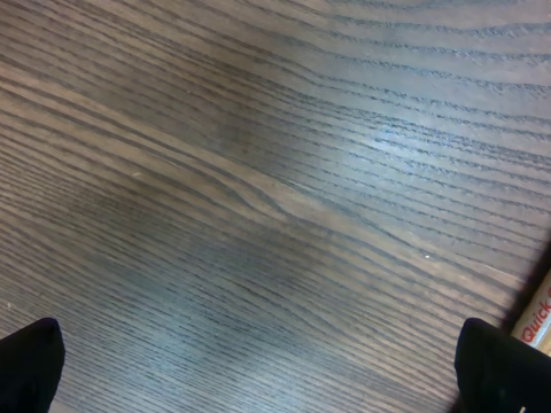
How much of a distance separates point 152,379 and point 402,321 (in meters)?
0.13

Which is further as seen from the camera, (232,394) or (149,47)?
(232,394)

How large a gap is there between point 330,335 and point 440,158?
101 mm

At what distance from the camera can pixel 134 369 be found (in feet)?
0.64

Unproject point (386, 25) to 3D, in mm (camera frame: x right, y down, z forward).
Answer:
(49, -80, 168)

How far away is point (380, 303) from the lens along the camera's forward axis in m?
0.19

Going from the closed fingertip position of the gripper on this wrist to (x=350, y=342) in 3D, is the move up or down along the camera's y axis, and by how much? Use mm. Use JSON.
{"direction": "down", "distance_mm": 35}

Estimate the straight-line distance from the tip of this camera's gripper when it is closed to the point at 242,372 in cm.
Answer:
11.3

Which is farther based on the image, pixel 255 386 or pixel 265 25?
pixel 255 386

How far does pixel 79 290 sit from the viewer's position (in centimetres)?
18.9

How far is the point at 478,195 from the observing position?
0.585ft

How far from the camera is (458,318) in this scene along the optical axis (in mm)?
187

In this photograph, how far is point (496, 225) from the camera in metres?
0.18

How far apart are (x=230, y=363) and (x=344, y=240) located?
8.8 centimetres

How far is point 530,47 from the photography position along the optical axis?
16.8cm

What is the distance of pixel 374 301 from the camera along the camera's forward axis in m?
0.19

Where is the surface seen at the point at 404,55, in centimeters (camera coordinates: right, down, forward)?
(5.8, -6.8, 17.0)

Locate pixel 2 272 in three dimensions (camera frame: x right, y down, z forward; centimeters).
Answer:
(-14.5, 3.5, 18.8)

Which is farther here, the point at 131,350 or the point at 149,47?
the point at 131,350

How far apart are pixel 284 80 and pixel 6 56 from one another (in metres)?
0.14

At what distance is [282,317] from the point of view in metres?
0.19

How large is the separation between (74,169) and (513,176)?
0.21 m

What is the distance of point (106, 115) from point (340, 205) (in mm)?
121

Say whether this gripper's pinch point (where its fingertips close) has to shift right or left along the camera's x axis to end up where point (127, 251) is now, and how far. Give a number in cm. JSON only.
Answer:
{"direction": "left", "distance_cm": 6.9}

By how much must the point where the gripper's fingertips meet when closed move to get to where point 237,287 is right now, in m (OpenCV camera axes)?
(-0.013, 0.007, 0.092)
